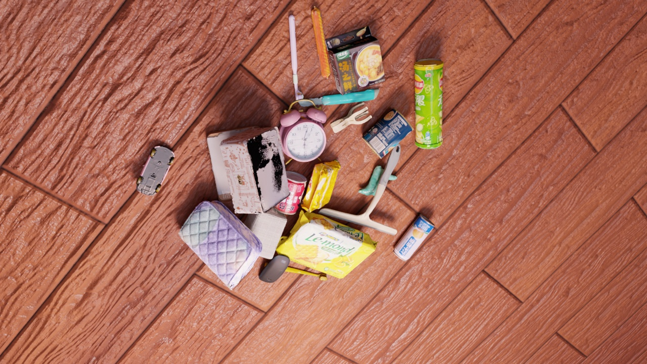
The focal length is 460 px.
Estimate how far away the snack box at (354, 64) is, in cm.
108.5
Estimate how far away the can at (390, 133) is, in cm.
116.4
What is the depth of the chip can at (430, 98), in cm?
116.5
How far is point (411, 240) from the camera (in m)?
1.31
